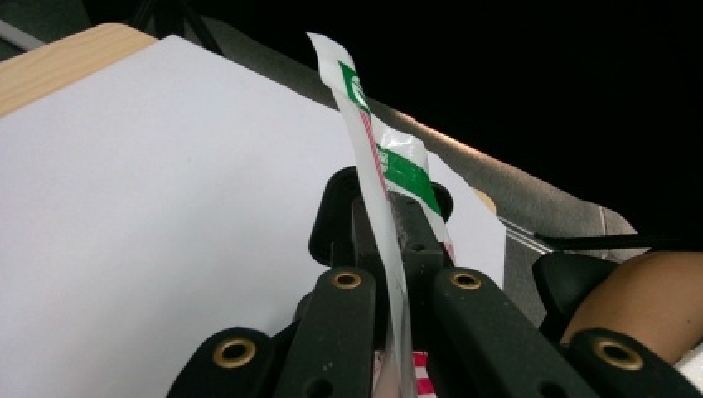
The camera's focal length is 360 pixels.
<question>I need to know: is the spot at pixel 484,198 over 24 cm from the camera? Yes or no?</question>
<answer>yes</answer>
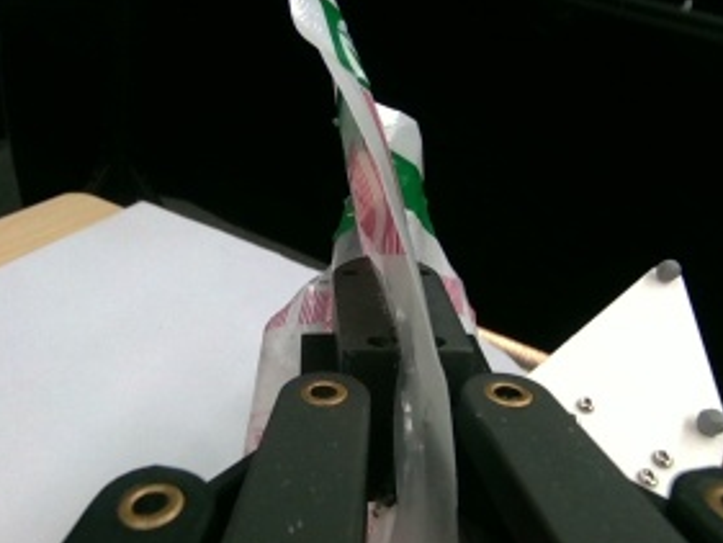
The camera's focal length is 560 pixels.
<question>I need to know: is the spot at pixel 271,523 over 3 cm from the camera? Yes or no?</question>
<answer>yes</answer>
